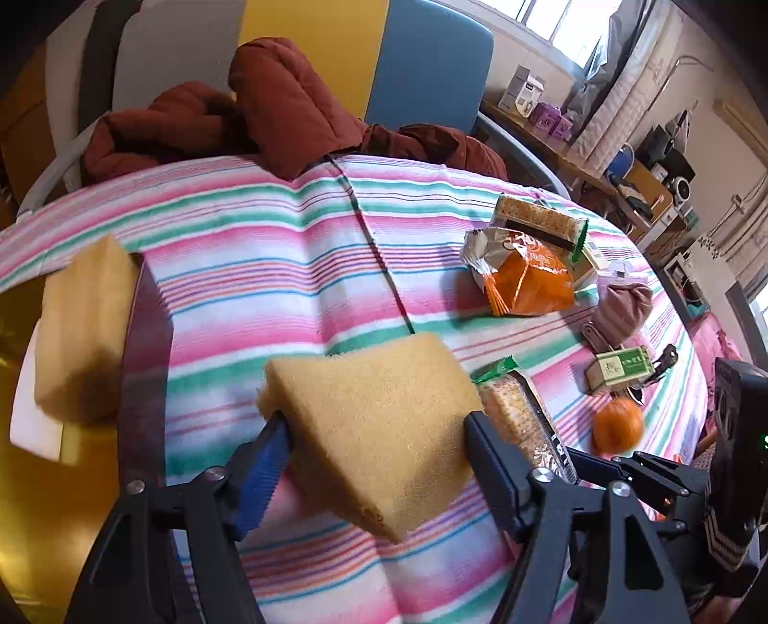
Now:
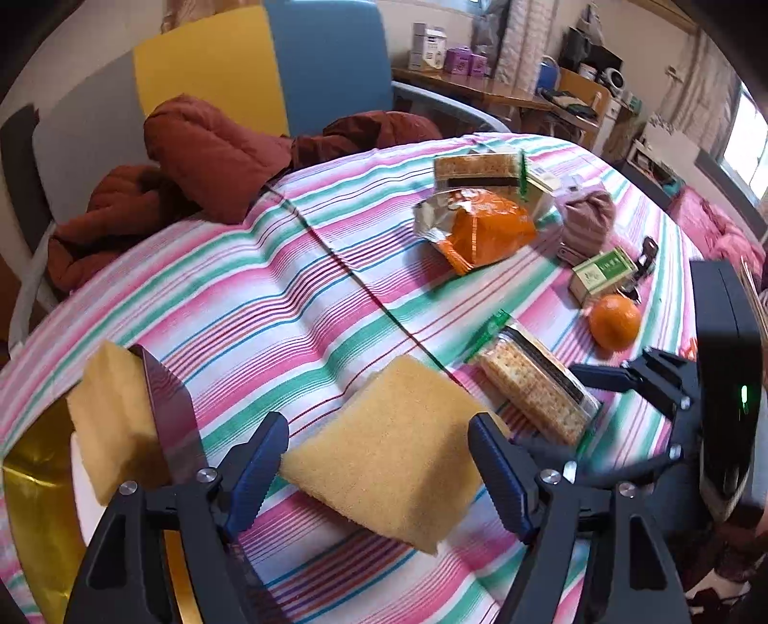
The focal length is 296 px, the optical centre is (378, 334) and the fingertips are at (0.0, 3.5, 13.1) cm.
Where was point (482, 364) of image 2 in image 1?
[486, 396]
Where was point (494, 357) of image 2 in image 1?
[500, 392]
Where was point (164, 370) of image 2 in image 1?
[157, 292]
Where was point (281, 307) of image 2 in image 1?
[301, 276]
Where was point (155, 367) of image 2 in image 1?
[148, 286]
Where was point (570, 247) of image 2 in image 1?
[597, 329]
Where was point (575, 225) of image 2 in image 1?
[610, 310]
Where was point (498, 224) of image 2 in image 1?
[544, 280]
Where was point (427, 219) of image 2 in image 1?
[478, 248]
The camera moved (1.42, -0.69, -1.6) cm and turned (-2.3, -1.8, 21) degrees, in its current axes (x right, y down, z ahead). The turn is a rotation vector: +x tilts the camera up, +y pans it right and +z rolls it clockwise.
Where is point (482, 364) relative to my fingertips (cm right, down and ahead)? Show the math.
In image 1: (486, 396)
Lens distortion: too large to triangulate
Estimated depth ≈ 18.0 cm
Right of the camera ≈ 6.6 cm
Down from the camera ≈ 1.9 cm
From the fingertips = (right, down, depth) - fingertips = (6.6, 1.9, 18.0) - (0.0, 3.5, 13.1) = (6.6, -1.6, 4.9) cm
Is that point where the fingertips would close? no
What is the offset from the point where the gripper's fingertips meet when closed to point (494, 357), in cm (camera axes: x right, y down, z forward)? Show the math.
In image 1: (500, 392)
Lens distortion: too large to triangulate
Estimated depth ≈ 17.6 cm
Right of the camera ≈ 7.3 cm
Down from the camera ≈ 1.4 cm
From the fingertips = (right, down, depth) - fingertips = (7.3, 1.4, 17.6) - (0.0, 3.5, 13.1) = (7.3, -2.1, 4.5) cm
Is that point where the fingertips would close? no
